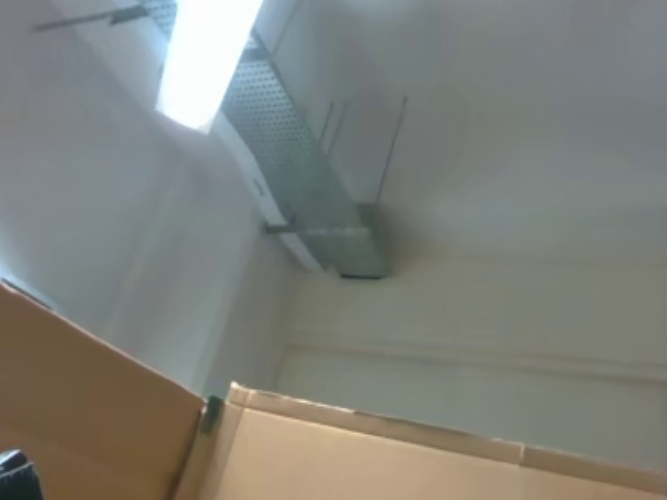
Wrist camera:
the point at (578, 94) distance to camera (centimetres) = 224
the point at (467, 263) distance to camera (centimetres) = 299
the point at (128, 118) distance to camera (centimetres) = 261
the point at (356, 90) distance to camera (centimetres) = 257
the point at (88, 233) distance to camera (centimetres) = 244
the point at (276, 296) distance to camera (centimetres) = 305
